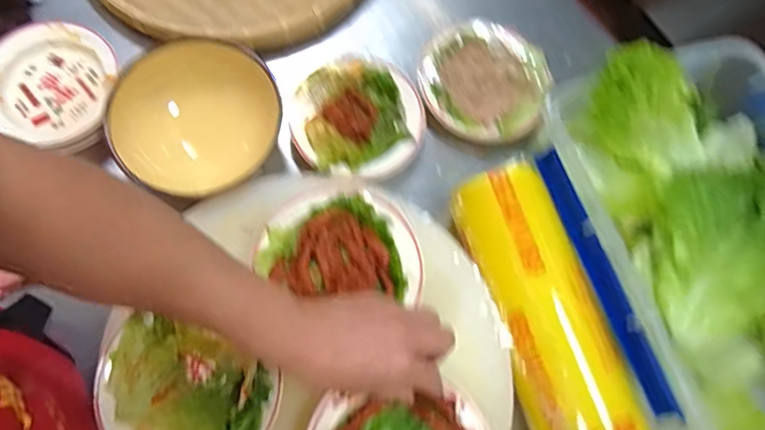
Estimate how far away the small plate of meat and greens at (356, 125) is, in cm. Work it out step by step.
Endpoints: (287, 118), (426, 118)
Physical size ≈ 16.4 cm
Apparent size = 426 - 287 = 139 px
Focal length ≈ 520 px
Depth = focal length · physical size / apparent size = 520 · 16.4 / 139 = 61.4 cm
